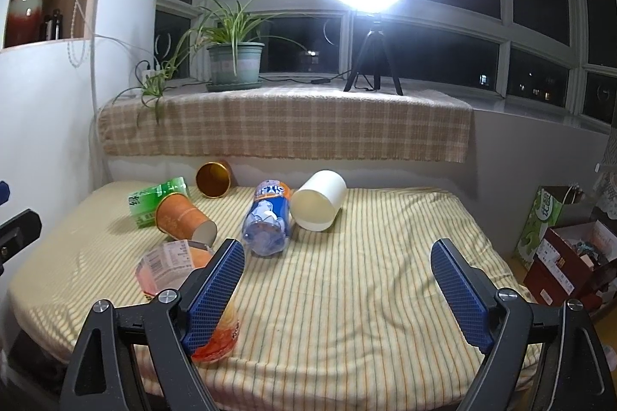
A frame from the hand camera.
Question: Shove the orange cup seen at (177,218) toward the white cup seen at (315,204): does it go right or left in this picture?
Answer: right

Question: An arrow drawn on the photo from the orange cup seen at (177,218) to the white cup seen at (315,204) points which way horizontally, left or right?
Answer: right

